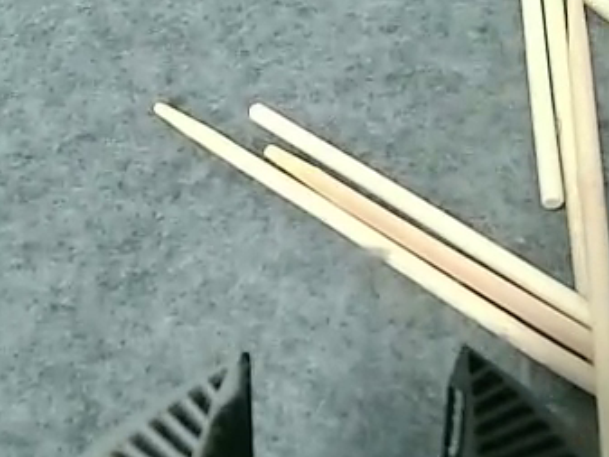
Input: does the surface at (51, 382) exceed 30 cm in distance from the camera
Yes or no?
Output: No
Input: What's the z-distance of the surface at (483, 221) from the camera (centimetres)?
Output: 21.1
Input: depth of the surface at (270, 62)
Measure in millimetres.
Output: 249
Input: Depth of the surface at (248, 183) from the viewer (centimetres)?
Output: 22.7
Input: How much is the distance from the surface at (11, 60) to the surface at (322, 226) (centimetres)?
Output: 12.3
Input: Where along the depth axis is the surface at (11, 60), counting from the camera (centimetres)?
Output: 26.5
